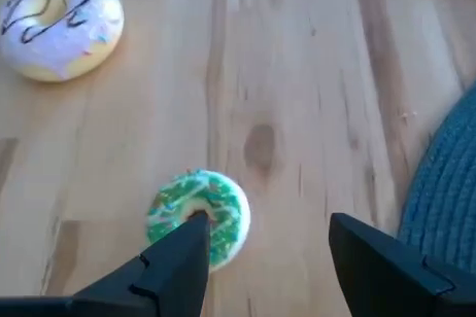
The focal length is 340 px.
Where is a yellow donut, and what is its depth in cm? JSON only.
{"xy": [60, 29], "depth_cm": 20.7}
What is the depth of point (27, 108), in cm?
22.5
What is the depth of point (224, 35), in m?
0.226
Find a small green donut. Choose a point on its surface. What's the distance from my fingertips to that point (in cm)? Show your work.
Where the fingertips would meet: pixel (277, 226), depth ≈ 10.9 cm
Small green donut: pixel (202, 189), depth ≈ 16.1 cm
Forward = object depth − fingertip depth = 16.1 − 10.9 = 5.2 cm
Right of the fingertips ≈ -3.0 cm
Down from the fingertips ≈ -0.9 cm
Distance = √(forward² + right² + down²) = √(5.2² + (-3.0)² + (-0.9)²) = 6.1 cm
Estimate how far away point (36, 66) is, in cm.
21.2
